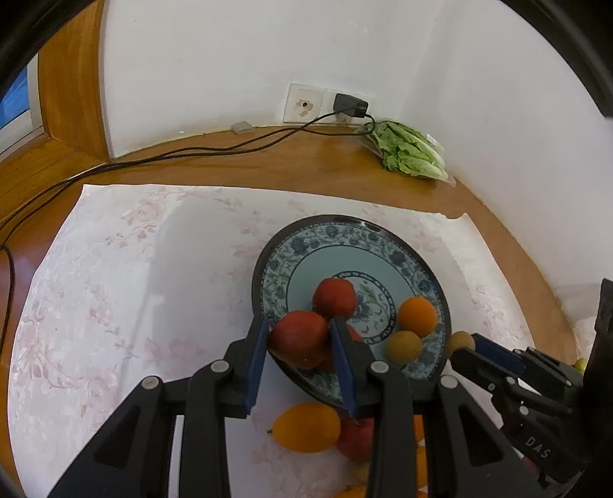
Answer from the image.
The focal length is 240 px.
The surface at (260, 428) has a depth from the camera of 4.5 inches.
In this image, the depth of the surface at (305, 412) is roughly 4.1 inches.
The camera's distance to the surface at (203, 122) comes out to 12.7 inches.
The real-world distance between the surface at (211, 169) and the surface at (305, 412) is approximately 11.3 inches.
The photo places the surface at (119, 183) at a depth of 8.9 inches.
The distance of the surface at (203, 122) from the surface at (494, 293) is about 20.3 inches.
The surface at (211, 169) appears at a camera distance of 10.9 inches.
